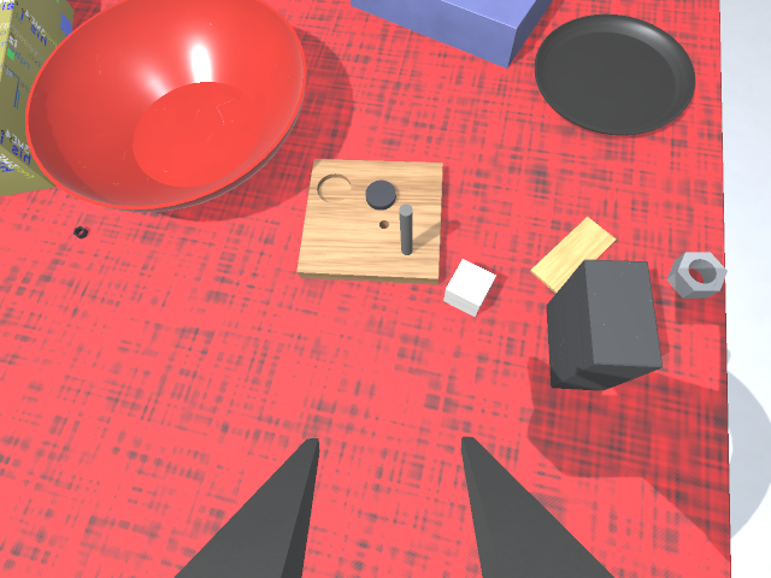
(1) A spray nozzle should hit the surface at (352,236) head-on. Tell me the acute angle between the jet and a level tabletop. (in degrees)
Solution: 90
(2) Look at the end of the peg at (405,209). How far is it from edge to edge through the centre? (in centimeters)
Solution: 1
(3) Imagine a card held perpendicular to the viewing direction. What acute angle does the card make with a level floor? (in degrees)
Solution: 21
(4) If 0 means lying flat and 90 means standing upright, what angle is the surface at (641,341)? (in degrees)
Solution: 0
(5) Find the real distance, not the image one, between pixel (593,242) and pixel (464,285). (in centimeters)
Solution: 12
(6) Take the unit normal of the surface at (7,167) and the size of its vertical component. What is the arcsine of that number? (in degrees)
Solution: 0
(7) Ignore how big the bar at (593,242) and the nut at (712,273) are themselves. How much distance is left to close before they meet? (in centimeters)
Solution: 5
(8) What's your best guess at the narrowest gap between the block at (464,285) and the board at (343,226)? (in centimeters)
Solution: 1
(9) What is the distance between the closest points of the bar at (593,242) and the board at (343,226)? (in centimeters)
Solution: 7
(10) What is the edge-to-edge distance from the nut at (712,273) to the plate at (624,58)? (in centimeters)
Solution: 12
